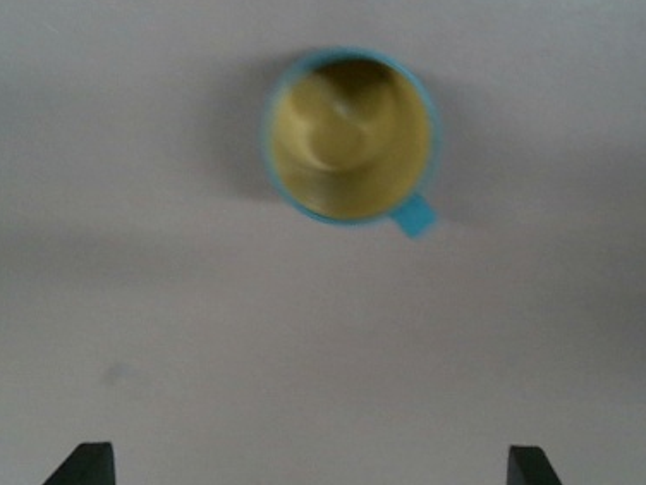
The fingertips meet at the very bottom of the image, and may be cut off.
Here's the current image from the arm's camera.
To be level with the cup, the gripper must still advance 240 mm.
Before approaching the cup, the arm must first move 8 mm right and 107 mm up.
